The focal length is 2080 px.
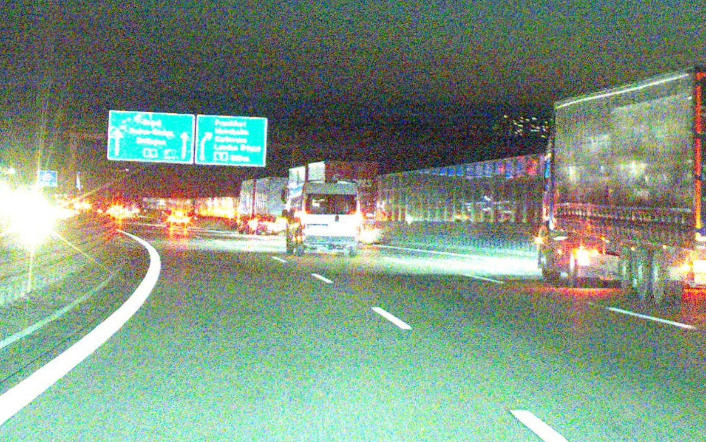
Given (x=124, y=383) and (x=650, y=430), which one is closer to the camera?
(x=650, y=430)

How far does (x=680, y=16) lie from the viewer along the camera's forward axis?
30621 mm

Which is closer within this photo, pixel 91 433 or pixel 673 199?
pixel 91 433

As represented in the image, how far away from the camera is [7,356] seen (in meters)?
21.4

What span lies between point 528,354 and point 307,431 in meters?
8.24

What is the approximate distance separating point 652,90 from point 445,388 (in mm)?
19251

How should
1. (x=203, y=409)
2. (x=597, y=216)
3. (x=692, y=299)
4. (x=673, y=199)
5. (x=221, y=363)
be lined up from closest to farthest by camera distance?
(x=203, y=409) < (x=221, y=363) < (x=673, y=199) < (x=692, y=299) < (x=597, y=216)

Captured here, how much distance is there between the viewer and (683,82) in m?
34.0

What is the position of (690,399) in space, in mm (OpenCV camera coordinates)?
(2754, 1449, 16970)

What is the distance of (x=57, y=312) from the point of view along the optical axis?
28761 millimetres

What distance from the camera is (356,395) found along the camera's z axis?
1743 cm

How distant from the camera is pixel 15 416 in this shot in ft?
50.8

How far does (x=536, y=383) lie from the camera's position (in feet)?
60.9

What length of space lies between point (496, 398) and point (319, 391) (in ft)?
5.33

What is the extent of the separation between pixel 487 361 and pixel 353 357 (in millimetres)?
1498

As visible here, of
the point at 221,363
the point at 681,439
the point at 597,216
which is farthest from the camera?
the point at 597,216

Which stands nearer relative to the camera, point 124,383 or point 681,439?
point 681,439

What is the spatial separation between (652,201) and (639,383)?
59.2ft

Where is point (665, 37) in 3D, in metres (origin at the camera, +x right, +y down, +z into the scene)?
(4.61, -2.69, 30.76)

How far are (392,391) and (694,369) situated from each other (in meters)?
3.90

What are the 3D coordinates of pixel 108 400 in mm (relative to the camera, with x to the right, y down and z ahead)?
(-1968, 1435, 16765)

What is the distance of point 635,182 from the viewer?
125 feet

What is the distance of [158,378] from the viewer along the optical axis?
1909 centimetres
